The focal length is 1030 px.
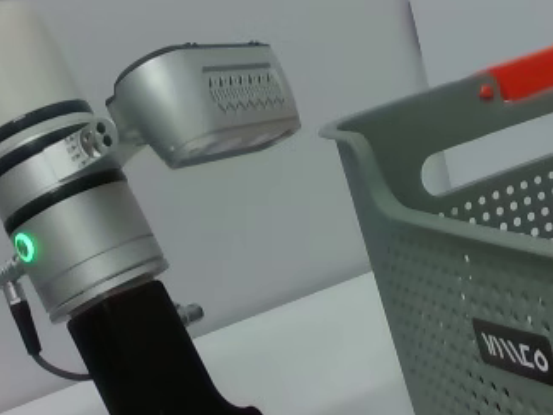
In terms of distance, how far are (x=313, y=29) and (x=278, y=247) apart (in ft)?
0.657

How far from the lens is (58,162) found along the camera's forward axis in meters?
0.457

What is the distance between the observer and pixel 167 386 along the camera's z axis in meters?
0.451

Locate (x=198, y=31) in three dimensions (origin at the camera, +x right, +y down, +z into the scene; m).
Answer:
(-0.068, -0.153, 0.891)

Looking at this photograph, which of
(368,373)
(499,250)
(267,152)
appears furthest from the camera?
(267,152)

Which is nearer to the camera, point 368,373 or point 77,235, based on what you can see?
point 77,235

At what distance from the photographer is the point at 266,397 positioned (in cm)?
74.1

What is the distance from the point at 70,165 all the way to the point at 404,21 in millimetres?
557

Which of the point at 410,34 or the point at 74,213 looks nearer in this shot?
the point at 74,213

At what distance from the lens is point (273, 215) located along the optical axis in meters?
0.936

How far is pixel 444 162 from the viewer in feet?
3.243

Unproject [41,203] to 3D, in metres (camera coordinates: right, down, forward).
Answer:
(-0.104, -0.002, 0.454)

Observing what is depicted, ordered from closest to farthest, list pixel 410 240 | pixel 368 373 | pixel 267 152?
pixel 410 240
pixel 368 373
pixel 267 152

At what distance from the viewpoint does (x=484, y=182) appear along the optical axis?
635 millimetres

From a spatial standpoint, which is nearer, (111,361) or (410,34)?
(111,361)

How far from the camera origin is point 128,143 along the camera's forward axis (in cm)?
47.8

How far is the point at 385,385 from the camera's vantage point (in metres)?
0.705

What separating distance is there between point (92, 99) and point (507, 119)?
384 mm

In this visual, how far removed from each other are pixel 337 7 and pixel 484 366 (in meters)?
0.517

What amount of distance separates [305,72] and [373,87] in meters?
0.068

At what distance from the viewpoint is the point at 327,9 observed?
36.38 inches

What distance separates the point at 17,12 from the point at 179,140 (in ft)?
0.336

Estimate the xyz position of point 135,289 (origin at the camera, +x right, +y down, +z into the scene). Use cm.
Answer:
(-6.2, 3.7, 45.6)
